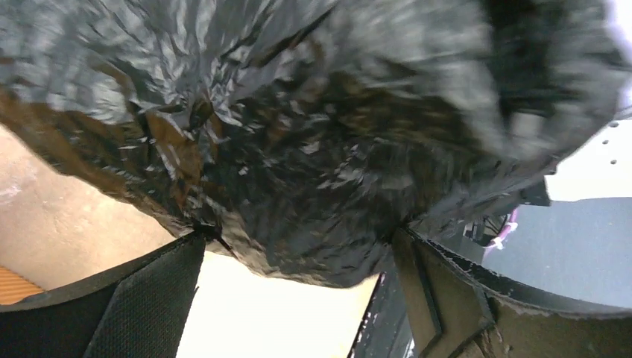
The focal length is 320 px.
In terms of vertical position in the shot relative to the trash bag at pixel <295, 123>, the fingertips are further down.
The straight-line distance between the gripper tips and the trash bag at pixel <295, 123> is 71 mm.
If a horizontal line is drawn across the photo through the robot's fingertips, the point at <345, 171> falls above it.
